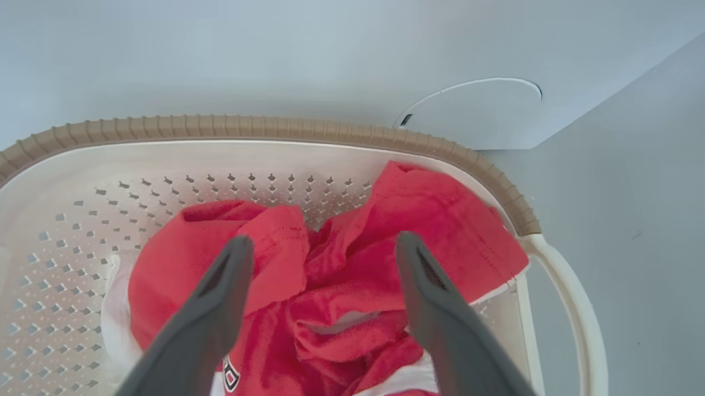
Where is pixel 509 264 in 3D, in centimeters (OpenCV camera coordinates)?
(8.9, 3.8, 20.5)

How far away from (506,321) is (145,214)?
0.800 feet

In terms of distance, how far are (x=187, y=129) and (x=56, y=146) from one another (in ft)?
0.235

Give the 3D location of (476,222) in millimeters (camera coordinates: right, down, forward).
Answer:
(73, 15, 214)

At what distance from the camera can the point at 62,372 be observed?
8.65 inches

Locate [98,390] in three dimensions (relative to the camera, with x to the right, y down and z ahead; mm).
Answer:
(-181, 138, 238)

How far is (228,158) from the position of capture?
8.90 inches

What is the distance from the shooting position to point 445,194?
0.723 ft

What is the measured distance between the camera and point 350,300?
0.213 meters

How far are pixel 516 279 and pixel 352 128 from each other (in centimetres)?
13.2

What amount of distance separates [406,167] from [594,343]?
134mm

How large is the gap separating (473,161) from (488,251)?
0.057 meters

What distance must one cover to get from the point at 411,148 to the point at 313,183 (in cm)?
6.9

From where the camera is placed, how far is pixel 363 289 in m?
0.213

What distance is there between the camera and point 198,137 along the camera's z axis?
0.214m

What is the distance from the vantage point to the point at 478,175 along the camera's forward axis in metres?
0.230

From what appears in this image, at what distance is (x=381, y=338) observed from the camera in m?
0.210

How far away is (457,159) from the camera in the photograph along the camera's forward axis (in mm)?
229
